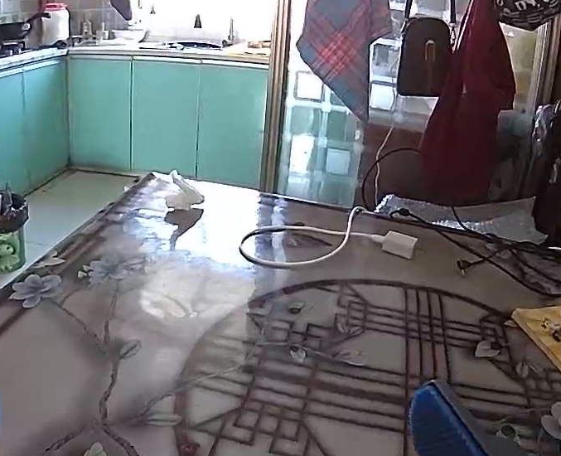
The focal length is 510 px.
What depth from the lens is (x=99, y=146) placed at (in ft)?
9.51

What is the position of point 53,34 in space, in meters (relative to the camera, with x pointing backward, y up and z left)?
(-2.744, 1.209, 1.353)

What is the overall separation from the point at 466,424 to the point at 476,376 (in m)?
0.41

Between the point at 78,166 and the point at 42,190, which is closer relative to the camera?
the point at 42,190

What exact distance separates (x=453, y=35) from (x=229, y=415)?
3.347 ft

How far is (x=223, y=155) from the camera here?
2825mm

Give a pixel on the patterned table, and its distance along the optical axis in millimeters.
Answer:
[284, 347], 475 millimeters

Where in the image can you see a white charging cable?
(326, 245)

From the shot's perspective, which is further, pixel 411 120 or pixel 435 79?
pixel 411 120

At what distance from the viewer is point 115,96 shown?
9.055 feet

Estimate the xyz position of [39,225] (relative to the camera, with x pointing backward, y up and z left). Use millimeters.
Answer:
(-2247, 15, 1147)

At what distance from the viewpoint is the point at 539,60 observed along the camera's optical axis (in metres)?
1.12

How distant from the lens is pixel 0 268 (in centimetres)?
182.1

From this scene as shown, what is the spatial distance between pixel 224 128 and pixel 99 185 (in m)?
0.79

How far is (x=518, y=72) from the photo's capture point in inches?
45.68

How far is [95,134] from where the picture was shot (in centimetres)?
287.4

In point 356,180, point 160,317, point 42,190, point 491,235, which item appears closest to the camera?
point 160,317

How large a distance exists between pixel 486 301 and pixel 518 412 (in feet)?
0.65

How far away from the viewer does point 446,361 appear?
1.576ft
